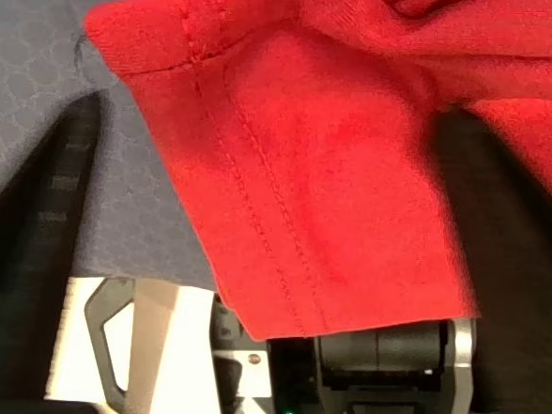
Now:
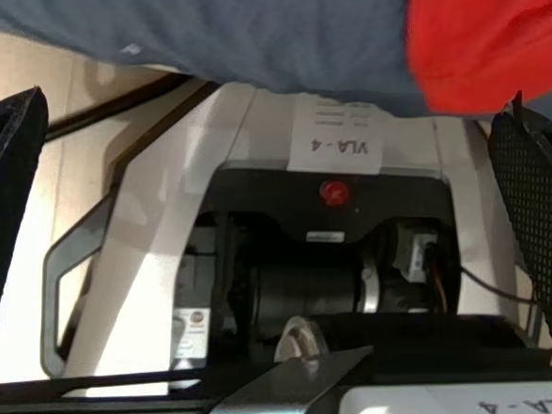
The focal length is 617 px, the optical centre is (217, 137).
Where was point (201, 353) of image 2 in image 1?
[264, 391]
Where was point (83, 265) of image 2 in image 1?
[123, 311]
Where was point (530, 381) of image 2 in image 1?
out of view
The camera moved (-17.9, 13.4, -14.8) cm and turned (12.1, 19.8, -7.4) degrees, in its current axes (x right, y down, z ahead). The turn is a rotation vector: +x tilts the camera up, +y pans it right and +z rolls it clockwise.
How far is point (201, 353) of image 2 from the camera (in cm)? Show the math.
Same point in image 1: (264, 391)
Lens distortion: small
Corrected for the turn = (264, 391) rotated by (-12.1, -19.8, 7.4) degrees = (-11, 568)
Parallax in y = 568 − 353 = 215 px
Pixels from centre = 568 − 137 = 431 px
Depth = (focal length × move down − pixels from centre × move ahead) / parallax = (617 × 13.4 − 431 × (-14.8)) / 215 = (8267.8 − (-6378.8)) / 215 = 14646.6 / 215 = 68.1 cm
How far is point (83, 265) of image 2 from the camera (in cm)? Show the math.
Same point in image 1: (123, 311)
Lens distortion: small
Corrected for the turn = (123, 311) rotated by (-12.1, -19.8, 7.4) degrees = (-178, 467)
Parallax in x = -178 − 83 = -261 px
Pixels from centre = -178 − 217 = -395 px
Depth = (focal length × move right − pixels from centre × move ahead) / parallax = (617 × (-17.9) − (-395) × (-14.8)) / (-261) = (-11044.3 − 5846) / (-261) = -16890.3 / (-261) = 64.7 cm
